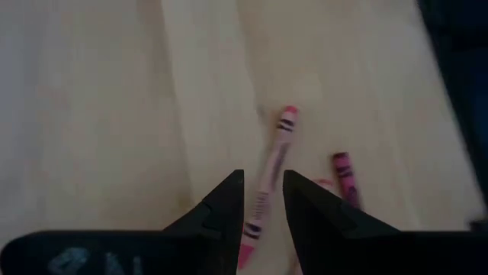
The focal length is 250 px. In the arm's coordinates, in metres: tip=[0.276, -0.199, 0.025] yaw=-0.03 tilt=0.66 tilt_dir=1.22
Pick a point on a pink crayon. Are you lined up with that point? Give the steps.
Pink crayon: pixel (276, 145)
Going straight down, the gripper lands at: (251, 188)
Offset right in the image ≈ 0.015 m
Offset up in the image ≈ 0.025 m
Image right, in the arm's axes = (cos(yaw), sin(yaw)) = (cos(-0.03), sin(-0.03)) = (1.000, -0.030)
Image up, in the arm's axes = (-sin(yaw), cos(yaw)) = (0.030, 1.000)
Move = offset right × image right + offset up × image up = 0.015 × (1.000, -0.030) + 0.025 × (0.030, 1.000) = (0.016, 0.025) m
New position = tip + move = (0.276, -0.199) + (0.016, 0.025) = (0.292, -0.174) m
Length of the move = √(0.016² + 0.025²) = 0.030 m
Lined up (within 0.02 m)? 0.030 ≥ 0.02, so no
